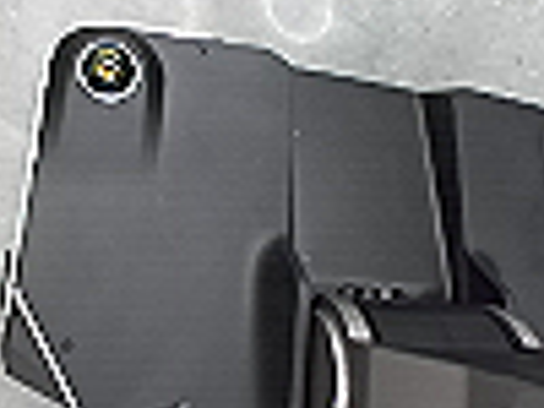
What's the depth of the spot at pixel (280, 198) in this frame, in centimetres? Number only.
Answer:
45.2
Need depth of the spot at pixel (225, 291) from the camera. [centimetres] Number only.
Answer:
41.6
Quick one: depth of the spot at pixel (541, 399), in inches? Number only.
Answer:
9.4
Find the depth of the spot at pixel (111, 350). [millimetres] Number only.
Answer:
384
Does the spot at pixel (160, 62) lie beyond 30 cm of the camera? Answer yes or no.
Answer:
Yes
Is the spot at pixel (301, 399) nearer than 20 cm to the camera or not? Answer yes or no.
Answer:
No
